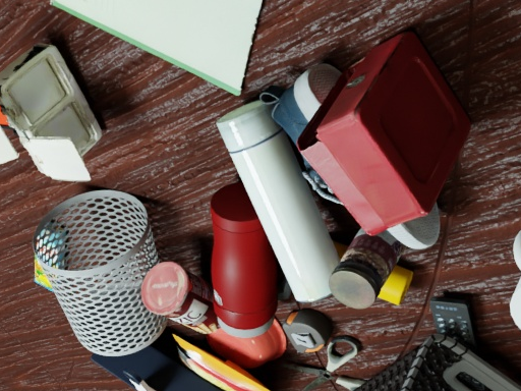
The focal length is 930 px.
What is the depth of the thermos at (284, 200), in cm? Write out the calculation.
Opposite edges: (241, 106), (327, 298)
True span parallel to the image plane: about 23.6 cm
Apparent span = sqrt((327 - 241)^2 + (298 - 106)^2) = 210 px
Distance = focal length * true span / apparent span = 930 * 23.6 / 210 = 104.5 cm
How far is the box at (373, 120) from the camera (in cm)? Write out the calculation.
Opposite edges: (329, 188), (451, 89)
True span parallel to the image plane: about 14.9 cm
Apparent span = sqrt((451 - 329)^2 + (188 - 89)^2) = 157 px
Distance = focal length * true span / apparent span = 930 * 14.9 / 157 = 88.3 cm
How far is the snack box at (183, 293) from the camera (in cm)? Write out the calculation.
Opposite edges: (140, 290), (217, 325)
True span parallel to the image plane: about 11.4 cm
Apparent span = sqrt((217 - 140)^2 + (325 - 290)^2) = 85 px
Distance = focal length * true span / apparent span = 930 * 11.4 / 85 = 124.7 cm
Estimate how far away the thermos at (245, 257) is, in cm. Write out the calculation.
Opposite edges: (235, 182), (251, 331)
True span parallel to the image plane: about 18.8 cm
Apparent span = sqrt((251 - 235)^2 + (331 - 182)^2) = 150 px
Distance = focal length * true span / apparent span = 930 * 18.8 / 150 = 116.6 cm
